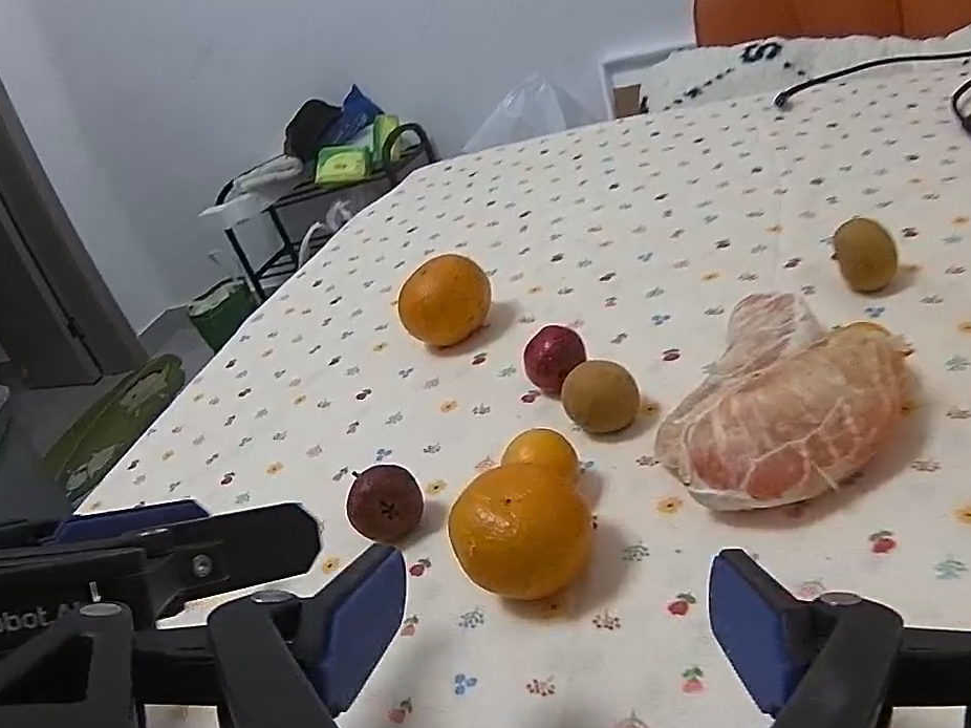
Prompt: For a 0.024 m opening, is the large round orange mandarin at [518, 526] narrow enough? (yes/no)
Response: no

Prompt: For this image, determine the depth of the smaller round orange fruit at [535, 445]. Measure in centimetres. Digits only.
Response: 23.9

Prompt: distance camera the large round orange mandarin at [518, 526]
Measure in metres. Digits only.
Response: 0.205

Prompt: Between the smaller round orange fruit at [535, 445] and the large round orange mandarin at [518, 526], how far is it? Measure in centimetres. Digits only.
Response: 3.9

